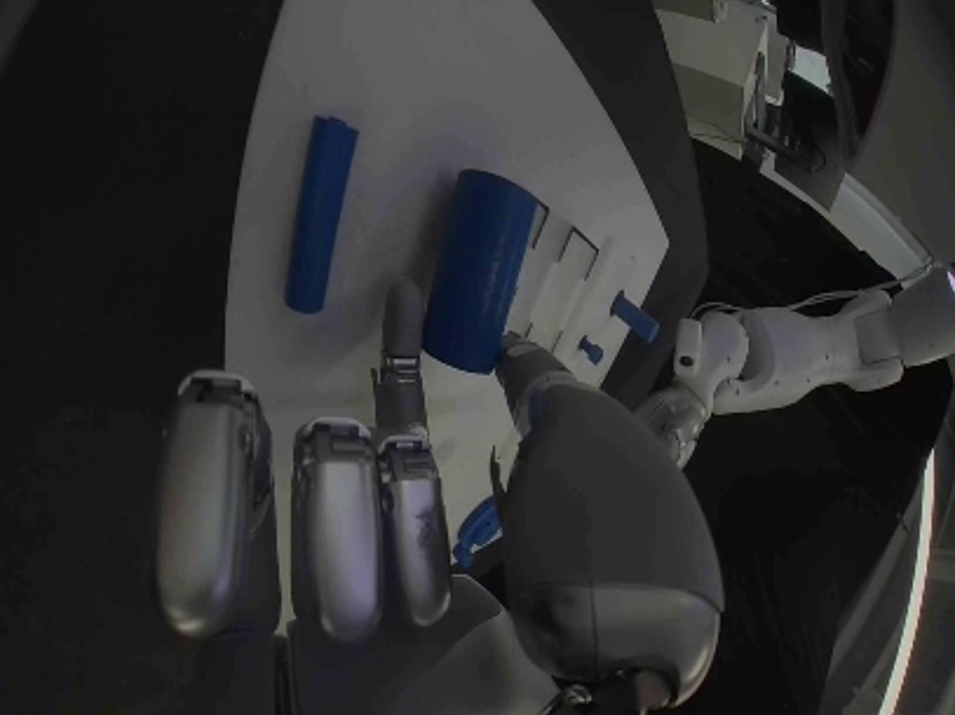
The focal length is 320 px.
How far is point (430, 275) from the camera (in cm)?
14.1
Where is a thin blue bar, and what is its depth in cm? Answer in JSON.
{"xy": [322, 214], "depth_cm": 8.8}
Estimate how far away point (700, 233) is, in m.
0.373
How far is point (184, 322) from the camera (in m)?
0.090
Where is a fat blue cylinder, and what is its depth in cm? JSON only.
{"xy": [479, 263], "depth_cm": 10.8}
